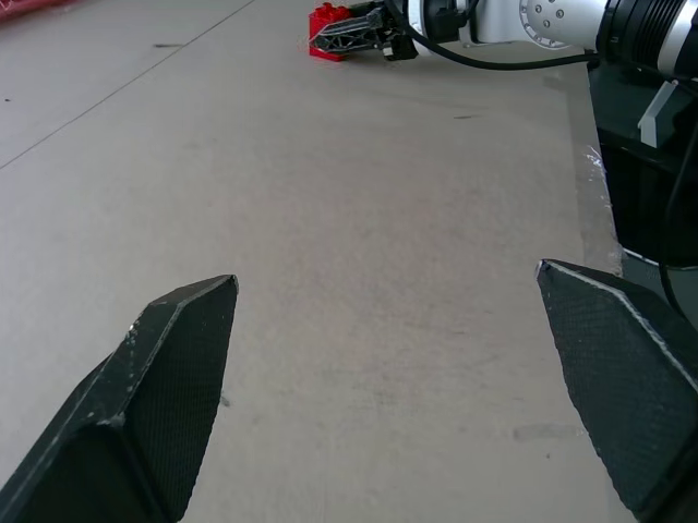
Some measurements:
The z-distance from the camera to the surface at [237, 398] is 7.3 inches.
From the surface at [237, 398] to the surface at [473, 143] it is 9.7 inches.
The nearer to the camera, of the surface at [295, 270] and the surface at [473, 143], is the surface at [295, 270].
